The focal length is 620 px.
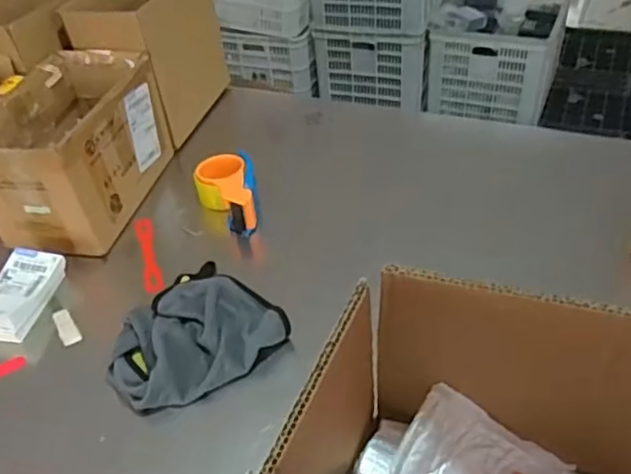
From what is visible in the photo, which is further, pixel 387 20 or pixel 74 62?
pixel 387 20

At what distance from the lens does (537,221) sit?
0.893 meters

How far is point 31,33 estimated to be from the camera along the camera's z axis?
3.228 feet

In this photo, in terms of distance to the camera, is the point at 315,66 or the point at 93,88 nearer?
the point at 93,88

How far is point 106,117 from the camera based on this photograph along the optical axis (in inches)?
35.75

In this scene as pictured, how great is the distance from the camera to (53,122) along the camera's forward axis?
1.015m

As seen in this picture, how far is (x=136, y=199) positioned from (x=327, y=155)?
358 mm

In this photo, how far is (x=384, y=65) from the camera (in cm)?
212.2

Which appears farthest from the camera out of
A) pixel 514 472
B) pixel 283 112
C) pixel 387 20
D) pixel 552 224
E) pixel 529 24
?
pixel 529 24

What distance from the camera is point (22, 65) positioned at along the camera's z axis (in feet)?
3.235

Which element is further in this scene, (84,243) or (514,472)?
(84,243)

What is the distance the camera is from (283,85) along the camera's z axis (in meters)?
2.269

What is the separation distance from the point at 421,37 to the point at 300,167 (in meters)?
1.104

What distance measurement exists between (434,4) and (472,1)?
0.247m

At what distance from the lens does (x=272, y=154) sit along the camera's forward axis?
3.982ft

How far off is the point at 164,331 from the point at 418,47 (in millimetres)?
1592

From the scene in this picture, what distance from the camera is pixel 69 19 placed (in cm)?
101.3

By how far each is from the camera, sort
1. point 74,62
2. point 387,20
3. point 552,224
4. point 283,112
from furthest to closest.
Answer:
1. point 387,20
2. point 283,112
3. point 74,62
4. point 552,224

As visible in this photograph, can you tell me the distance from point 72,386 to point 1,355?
0.109 m

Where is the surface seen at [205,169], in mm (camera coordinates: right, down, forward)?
(-174, -106, 988)

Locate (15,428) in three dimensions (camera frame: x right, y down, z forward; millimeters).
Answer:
(-381, 243, 772)

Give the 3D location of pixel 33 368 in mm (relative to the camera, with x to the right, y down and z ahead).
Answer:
(-382, 178, 829)

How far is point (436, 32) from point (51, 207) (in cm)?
155.5
